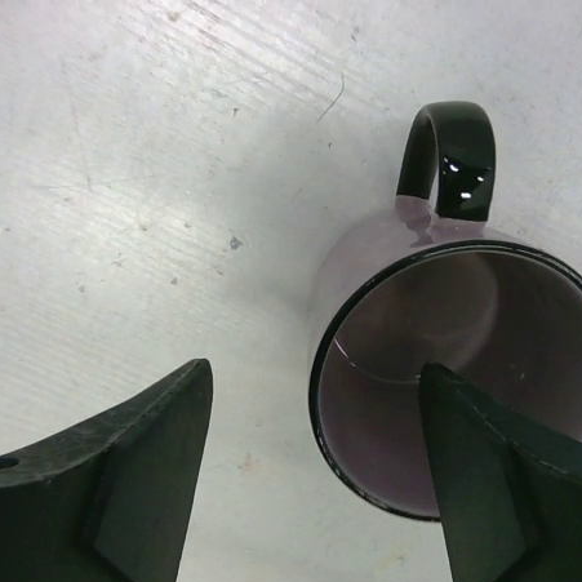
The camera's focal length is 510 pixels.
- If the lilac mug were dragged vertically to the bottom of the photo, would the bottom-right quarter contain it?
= yes
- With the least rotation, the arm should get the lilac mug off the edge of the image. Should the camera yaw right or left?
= left
